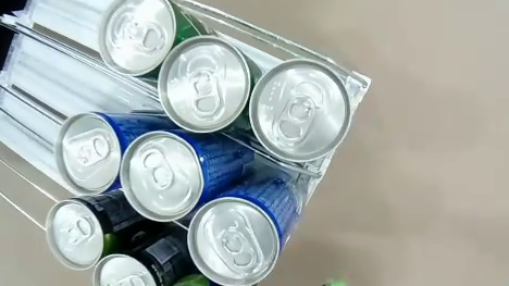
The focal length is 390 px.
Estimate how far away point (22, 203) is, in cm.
43.7
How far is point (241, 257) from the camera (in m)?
0.211
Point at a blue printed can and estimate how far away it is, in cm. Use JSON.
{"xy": [174, 172], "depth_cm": 21.7}
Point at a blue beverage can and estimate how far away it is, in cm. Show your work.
Location: (239, 233)
Edges: (206, 205), (284, 244)
Size in pixels = sqrt((284 - 206)**2 + (244 - 205)**2) = 87 px
Physical size ~ 4.7 cm
Distance = focal length * physical size / size in pixels = 390 * 4.7 / 87 = 21.1 cm
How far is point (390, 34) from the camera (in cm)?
29.6
